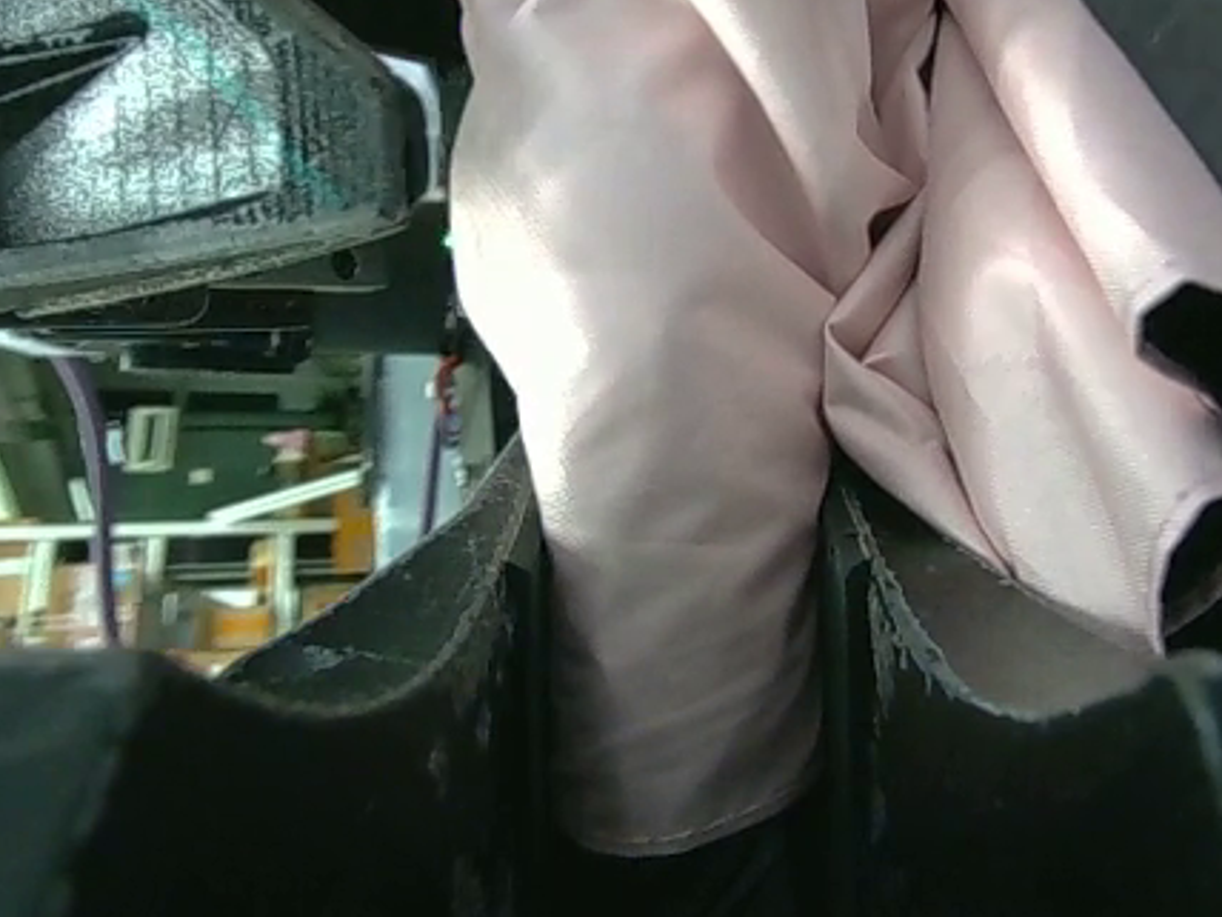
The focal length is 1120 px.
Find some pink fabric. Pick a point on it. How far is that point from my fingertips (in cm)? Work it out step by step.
Where the fingertips would meet: at (693, 442), depth ≈ 14.9 cm
Pink fabric: at (812, 164), depth ≈ 10.7 cm
Ahead = object depth − fingertip depth = 10.7 − 14.9 = -4.2 cm
Right of the fingertips ≈ 1.2 cm
Down from the fingertips ≈ -3.1 cm
Total distance = √(ahead² + right² + down²) = √((-4.2)² + 1.2² + (-3.1)²) = 5.4 cm
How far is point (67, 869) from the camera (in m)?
0.04
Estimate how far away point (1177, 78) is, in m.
0.10
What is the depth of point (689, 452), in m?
0.10
